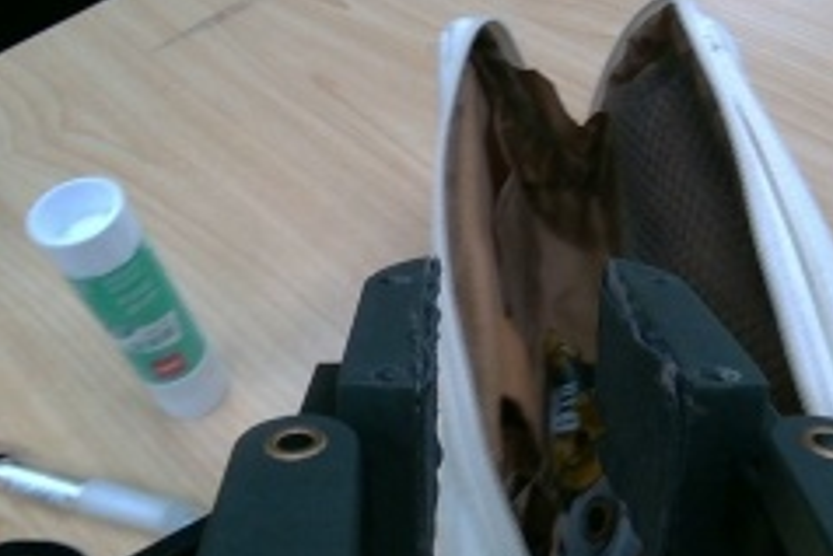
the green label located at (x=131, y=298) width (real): 0.8 inches
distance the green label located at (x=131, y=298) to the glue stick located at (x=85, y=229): 1.0 inches
